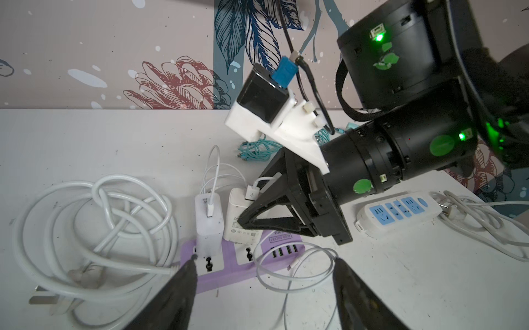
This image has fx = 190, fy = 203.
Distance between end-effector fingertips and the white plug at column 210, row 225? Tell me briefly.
11.8 cm.
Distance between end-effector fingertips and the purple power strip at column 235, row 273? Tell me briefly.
14.7 cm.
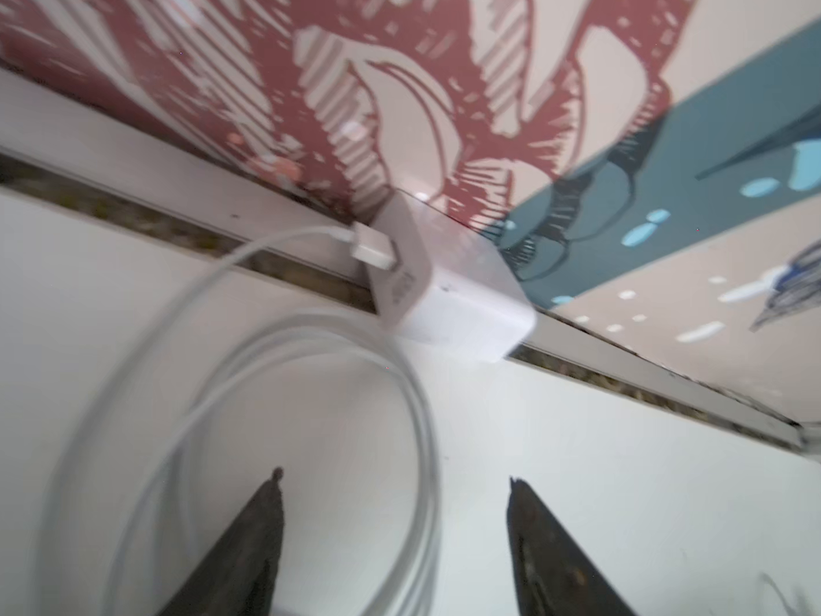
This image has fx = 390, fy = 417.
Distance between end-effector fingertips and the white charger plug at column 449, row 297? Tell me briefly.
5.4 cm.
